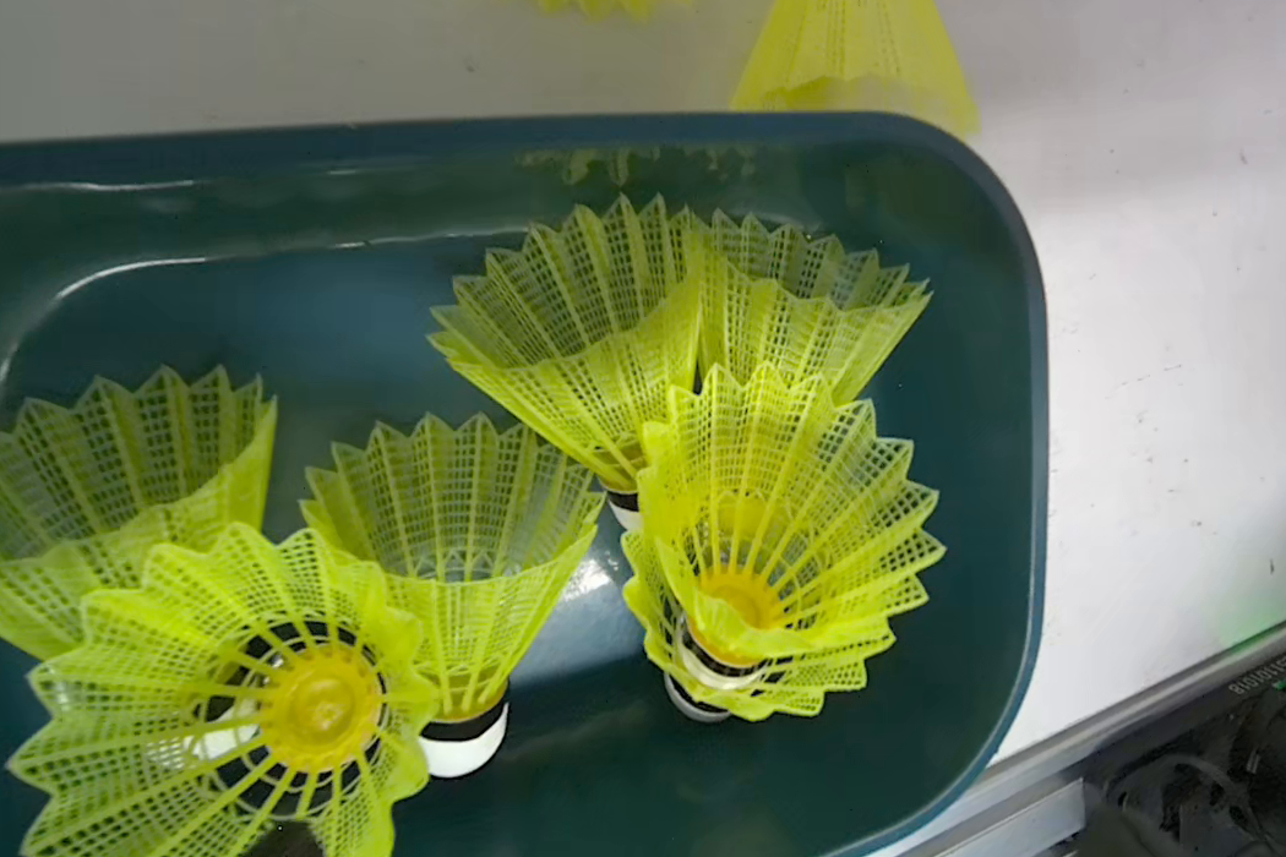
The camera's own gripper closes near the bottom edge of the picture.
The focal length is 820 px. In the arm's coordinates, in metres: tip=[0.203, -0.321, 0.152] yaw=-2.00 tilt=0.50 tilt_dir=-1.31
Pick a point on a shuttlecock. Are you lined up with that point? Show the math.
Shuttlecock: pixel (225, 710)
Spot straight below the gripper: (547, 571)
Error right in the image ≈ -0.065 m
Error up in the image ≈ -0.021 m
Image right, in the arm's axes = (cos(yaw), sin(yaw)) = (cos(-2.00), sin(-2.00)) = (-0.416, -0.909)
Image up, in the arm's axes = (-sin(yaw), cos(yaw)) = (0.909, -0.416)
Move = error right * image right + error up * image up = -0.065 * (-0.416, -0.909) + (-0.021) * (0.909, -0.416) = (0.008, 0.068) m
New position = tip + move = (0.203, -0.321) + (0.008, 0.068) = (0.211, -0.253) m
Distance to move = sqrt(0.008^2 + 0.068^2) = 0.068 m
Lined up (within 0.02 m)? 0.068 >= 0.02, so no
